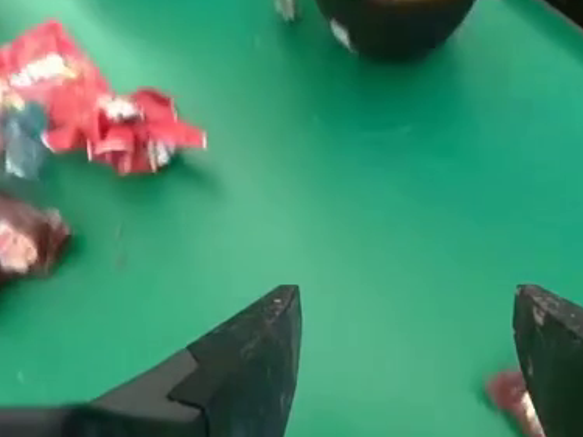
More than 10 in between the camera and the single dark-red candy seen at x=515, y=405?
Nope
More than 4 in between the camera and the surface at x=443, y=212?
Yep
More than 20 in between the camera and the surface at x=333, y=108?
Nope
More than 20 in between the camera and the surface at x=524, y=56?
Nope
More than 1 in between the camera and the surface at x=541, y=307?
Yep
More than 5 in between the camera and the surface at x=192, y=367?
Nope
